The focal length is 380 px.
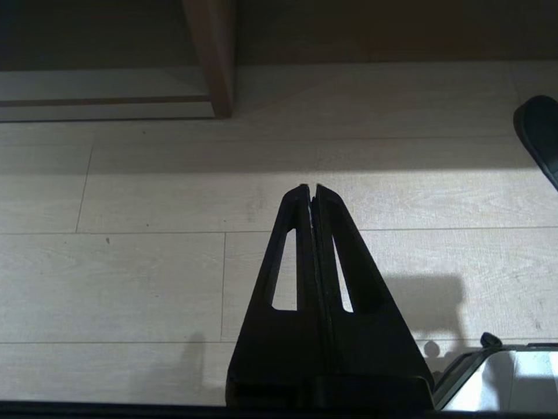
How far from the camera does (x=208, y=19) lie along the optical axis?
56.7 cm

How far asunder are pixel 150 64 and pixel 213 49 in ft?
0.666

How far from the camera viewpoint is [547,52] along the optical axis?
0.834m

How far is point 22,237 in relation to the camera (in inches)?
28.14

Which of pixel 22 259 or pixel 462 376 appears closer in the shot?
pixel 462 376

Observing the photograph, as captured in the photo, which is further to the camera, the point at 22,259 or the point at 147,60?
the point at 147,60

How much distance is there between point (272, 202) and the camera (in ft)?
2.367

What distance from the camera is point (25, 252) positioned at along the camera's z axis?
705mm

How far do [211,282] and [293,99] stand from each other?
16.42 inches

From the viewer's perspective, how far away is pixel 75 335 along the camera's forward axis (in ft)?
2.131

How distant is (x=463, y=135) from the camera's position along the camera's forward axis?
770mm

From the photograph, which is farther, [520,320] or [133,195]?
[133,195]

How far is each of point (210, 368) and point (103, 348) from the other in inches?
7.42

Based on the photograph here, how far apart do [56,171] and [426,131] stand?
0.758m

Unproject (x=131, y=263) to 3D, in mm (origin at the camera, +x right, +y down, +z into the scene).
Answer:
(-272, 100, 693)

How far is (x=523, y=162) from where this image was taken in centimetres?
74.8

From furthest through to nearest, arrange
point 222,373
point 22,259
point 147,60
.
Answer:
point 147,60 → point 22,259 → point 222,373

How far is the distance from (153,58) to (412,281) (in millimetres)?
662

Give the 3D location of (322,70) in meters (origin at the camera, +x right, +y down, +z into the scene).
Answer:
(0.097, -0.307, 0.833)

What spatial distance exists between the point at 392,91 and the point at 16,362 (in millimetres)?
881

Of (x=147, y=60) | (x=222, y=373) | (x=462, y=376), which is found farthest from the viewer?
(x=147, y=60)

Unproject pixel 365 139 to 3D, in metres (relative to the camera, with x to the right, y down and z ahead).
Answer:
(0.178, -0.142, 0.773)

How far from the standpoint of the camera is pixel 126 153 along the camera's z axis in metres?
0.774
